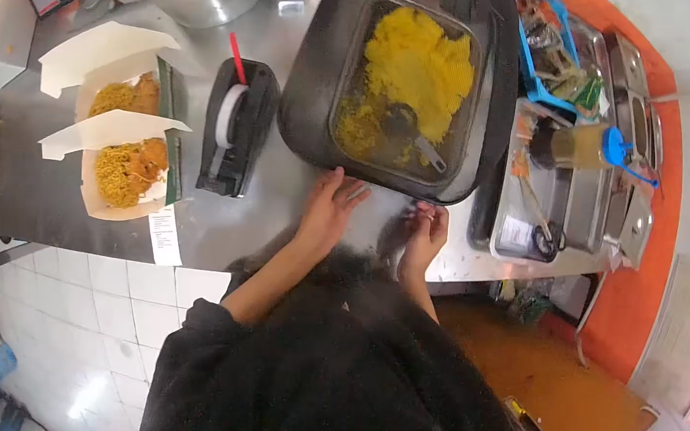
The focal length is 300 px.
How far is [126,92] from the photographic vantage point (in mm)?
373

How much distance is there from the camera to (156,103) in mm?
367

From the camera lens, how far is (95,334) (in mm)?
1305

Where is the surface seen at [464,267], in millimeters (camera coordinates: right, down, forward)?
(231, 99, 535)

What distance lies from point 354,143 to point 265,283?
24.6 centimetres

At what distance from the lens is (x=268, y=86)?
37.6 centimetres

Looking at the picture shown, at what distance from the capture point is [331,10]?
15.38 inches

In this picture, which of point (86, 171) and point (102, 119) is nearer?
point (102, 119)

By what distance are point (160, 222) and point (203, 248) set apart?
0.093 metres

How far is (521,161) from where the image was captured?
1.672ft

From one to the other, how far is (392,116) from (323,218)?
0.710 feet

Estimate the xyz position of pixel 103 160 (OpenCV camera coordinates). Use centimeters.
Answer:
(-41.3, -9.6, 38.2)

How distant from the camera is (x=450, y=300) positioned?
1105 mm

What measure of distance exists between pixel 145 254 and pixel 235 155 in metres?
0.270

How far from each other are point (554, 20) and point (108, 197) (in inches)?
37.83

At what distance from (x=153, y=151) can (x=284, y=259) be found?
291mm

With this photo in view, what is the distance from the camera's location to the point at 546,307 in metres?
1.031

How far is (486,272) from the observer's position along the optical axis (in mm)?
538

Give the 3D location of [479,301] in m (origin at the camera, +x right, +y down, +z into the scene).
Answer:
(0.553, 0.350, 1.096)
